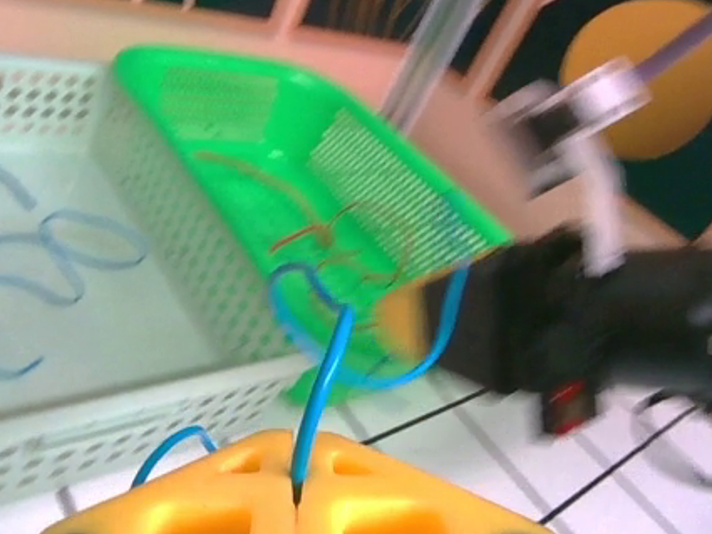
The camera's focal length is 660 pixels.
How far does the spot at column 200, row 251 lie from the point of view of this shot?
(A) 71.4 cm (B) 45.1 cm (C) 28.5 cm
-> B
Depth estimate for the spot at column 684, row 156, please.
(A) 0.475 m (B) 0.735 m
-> B
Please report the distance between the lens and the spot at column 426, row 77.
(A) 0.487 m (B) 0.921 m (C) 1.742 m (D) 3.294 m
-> B
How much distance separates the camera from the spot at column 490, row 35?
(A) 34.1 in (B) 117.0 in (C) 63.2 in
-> A
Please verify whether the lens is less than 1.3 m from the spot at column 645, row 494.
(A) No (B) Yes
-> B
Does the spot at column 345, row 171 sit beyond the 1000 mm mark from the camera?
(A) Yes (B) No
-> B
